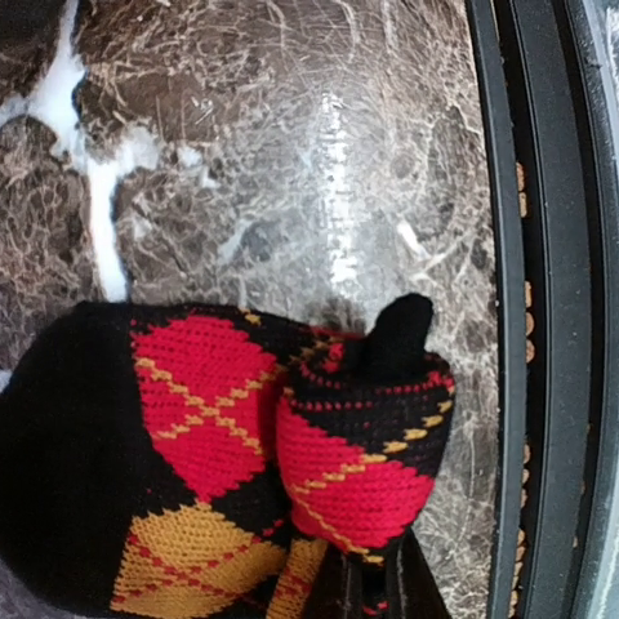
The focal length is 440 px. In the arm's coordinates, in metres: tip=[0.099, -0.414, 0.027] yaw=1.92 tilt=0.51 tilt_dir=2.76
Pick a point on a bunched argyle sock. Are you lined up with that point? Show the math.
Bunched argyle sock: at (206, 464)
Going straight down, the gripper lands at: (349, 510)
Offset right in the image ~ -0.034 m
Offset up in the image ~ 0.024 m
Image right, in the arm's axes = (cos(yaw), sin(yaw)) = (cos(1.92), sin(1.92)) = (-0.342, 0.940)
Image up, in the arm's axes = (-sin(yaw), cos(yaw)) = (-0.940, -0.342)
Move = offset right * image right + offset up * image up = -0.034 * (-0.342, 0.940) + 0.024 * (-0.940, -0.342) = (-0.011, -0.040) m
Target = tip + move = (0.099, -0.414) + (-0.011, -0.040) = (0.088, -0.454) m
Length of the move = sqrt((-0.011)**2 + (-0.040)**2) = 0.041 m
Lined up (within 0.02 m)? 0.041 >= 0.02, so no
